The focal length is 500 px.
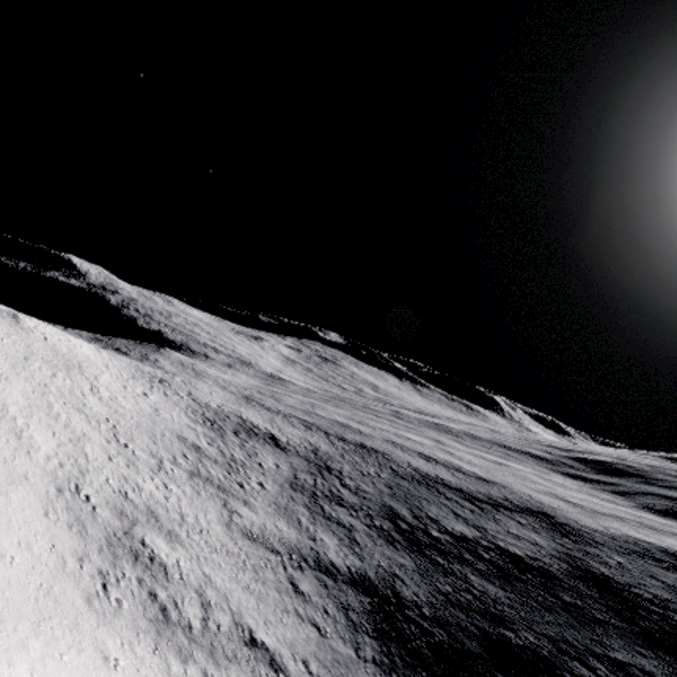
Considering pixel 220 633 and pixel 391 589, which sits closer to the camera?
pixel 220 633

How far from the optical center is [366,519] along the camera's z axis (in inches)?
2141

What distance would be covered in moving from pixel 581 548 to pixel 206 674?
56.3 meters

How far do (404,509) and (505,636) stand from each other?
70.1 feet

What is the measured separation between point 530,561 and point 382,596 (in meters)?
24.2

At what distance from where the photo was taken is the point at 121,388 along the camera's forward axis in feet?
186

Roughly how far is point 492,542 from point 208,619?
135 ft

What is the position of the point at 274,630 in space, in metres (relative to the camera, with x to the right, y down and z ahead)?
(-4.23, 18.96, 31.23)

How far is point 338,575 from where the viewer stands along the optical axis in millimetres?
41372

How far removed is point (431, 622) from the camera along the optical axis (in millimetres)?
39979

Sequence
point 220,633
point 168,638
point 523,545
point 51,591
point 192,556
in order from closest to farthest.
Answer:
point 51,591, point 168,638, point 220,633, point 192,556, point 523,545

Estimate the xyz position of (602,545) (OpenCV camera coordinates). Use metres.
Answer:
(34.99, 28.13, 68.82)

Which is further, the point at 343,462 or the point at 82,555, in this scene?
the point at 343,462

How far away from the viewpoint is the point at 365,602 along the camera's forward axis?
39.3 metres

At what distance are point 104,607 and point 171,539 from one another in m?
9.35

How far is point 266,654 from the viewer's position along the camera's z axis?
94.7 feet

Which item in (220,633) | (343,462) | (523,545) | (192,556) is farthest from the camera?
(343,462)

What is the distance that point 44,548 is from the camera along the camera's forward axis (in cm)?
2527

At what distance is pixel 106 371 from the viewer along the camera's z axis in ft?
193

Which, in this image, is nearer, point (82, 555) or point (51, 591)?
point (51, 591)

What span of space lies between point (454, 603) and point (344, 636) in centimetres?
1359

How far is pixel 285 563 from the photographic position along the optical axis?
39316 millimetres

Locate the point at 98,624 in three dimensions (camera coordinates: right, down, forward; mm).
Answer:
(-11742, 14013, 22971)
